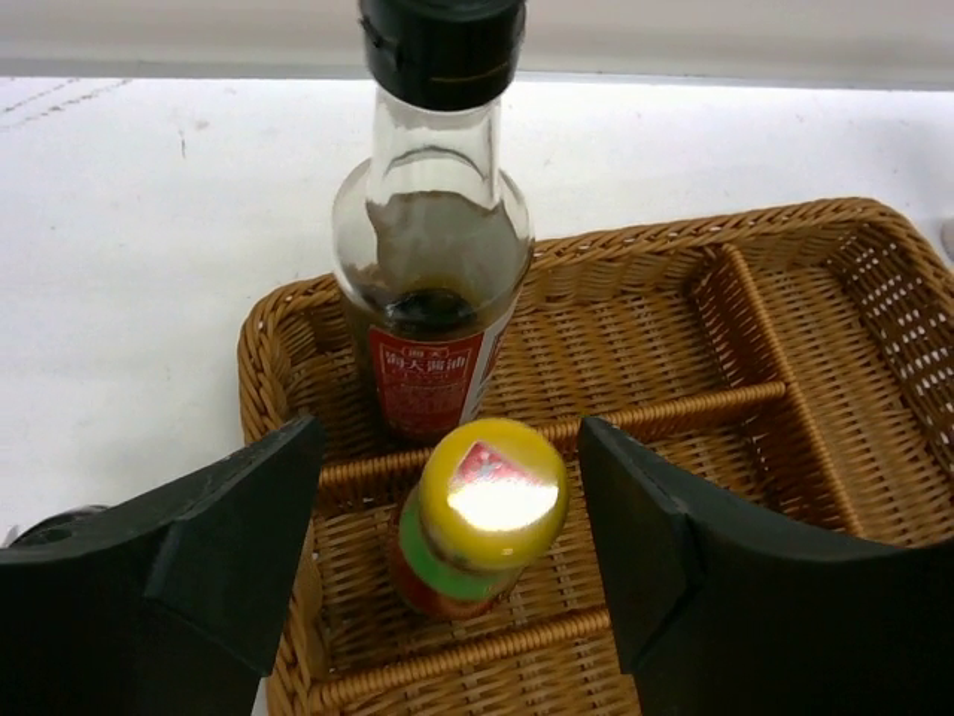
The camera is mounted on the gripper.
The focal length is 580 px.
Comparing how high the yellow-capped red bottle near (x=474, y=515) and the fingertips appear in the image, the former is lower.
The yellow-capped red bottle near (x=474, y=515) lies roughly 3 centimetres from the fingertips.
